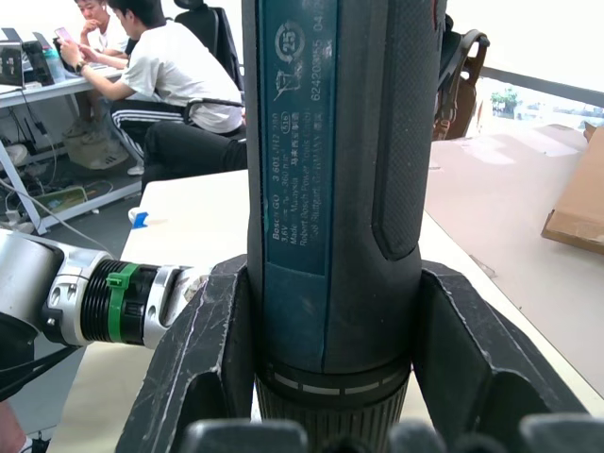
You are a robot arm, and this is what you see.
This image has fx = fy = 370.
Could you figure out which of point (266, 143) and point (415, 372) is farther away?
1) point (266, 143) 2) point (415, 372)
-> 2
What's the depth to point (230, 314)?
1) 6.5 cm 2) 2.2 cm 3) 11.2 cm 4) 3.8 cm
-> 1
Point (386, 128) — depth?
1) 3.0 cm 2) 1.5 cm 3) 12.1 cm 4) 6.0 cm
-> 4
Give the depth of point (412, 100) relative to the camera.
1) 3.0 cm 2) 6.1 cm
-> 2
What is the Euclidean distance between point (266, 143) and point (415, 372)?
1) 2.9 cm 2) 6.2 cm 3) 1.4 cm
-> 2
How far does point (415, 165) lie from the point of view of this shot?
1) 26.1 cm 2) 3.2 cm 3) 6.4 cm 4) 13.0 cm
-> 3
